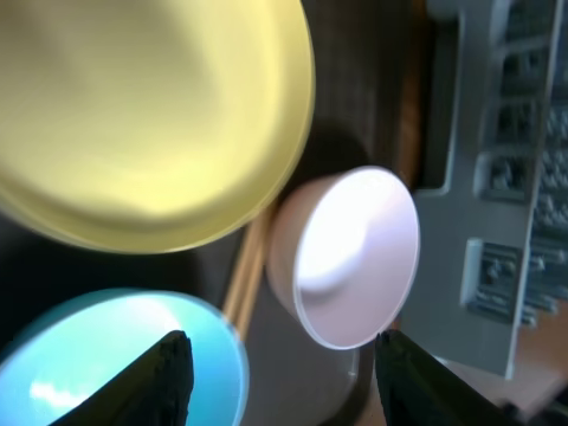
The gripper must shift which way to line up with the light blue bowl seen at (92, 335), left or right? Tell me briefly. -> The answer is left.
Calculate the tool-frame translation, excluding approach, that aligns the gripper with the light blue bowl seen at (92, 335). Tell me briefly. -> Shift 9.4 cm left and 6.8 cm down.
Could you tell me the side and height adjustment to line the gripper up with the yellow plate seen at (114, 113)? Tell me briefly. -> Correction is 8.1 cm left and 3.4 cm up.
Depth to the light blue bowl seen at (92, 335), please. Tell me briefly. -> 19.2 cm, roughly.
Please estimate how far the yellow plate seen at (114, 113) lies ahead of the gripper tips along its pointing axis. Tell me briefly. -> 11.8 cm more.
